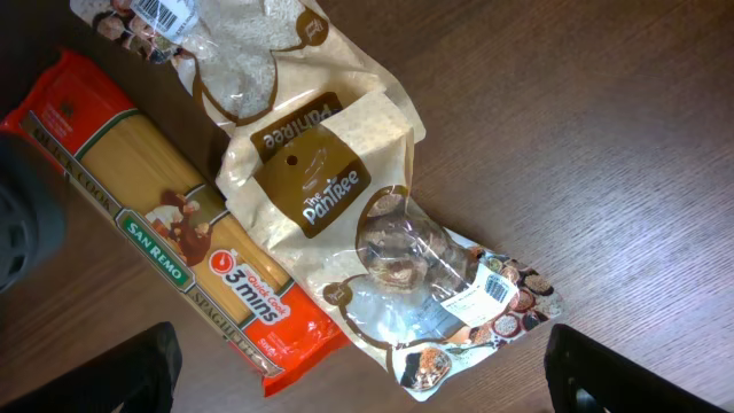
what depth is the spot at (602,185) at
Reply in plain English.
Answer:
It's 0.283 m away.
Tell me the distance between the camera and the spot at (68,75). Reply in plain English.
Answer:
Maybe 0.273 m.
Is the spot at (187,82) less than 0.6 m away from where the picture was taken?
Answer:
Yes
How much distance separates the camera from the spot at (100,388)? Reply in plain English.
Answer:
Around 0.067 m.
